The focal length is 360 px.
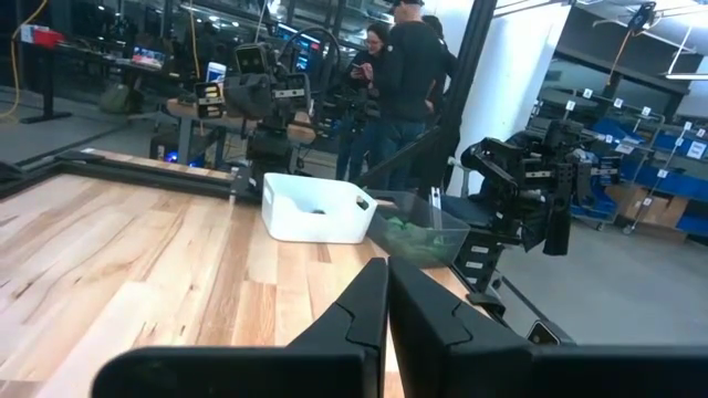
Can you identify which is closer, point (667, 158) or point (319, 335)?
point (319, 335)

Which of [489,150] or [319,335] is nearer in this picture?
[319,335]

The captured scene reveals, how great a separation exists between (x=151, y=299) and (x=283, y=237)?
24.8 cm

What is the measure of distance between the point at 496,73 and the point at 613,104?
187.3cm

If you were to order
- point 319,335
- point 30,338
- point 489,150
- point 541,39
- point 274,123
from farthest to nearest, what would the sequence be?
point 541,39 → point 489,150 → point 274,123 → point 30,338 → point 319,335

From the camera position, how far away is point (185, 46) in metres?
3.621

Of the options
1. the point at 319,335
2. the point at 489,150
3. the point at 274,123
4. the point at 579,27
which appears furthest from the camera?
the point at 579,27

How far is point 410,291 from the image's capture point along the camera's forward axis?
8.0cm

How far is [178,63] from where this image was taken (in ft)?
11.995

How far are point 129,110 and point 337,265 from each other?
4.324m

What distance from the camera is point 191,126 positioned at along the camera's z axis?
197.2 centimetres

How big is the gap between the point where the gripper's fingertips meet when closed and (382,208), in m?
0.687

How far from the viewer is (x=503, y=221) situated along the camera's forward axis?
3.015 ft

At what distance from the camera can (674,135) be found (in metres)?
4.352

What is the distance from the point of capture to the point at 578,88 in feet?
14.512

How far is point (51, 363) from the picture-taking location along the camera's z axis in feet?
0.974

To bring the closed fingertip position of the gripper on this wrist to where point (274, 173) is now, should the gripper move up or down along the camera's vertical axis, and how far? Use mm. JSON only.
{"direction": "up", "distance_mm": 76}

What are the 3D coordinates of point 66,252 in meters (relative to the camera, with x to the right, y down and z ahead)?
(-0.361, 0.062, 0.441)

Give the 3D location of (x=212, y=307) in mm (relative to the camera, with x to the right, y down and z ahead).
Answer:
(-165, 121, 409)

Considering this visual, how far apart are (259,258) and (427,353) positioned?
19.70 inches

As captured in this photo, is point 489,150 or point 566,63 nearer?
point 489,150

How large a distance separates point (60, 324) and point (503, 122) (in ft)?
13.119

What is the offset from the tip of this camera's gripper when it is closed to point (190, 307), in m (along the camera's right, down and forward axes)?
(-0.196, 0.100, 0.291)

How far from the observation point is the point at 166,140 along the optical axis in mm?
2519

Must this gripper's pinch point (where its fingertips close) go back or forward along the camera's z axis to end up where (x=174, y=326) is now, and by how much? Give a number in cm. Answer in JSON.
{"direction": "forward", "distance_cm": 25.8}

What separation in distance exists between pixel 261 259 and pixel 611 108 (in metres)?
5.322

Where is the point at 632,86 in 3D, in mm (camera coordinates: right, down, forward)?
(3439, -1444, 4413)
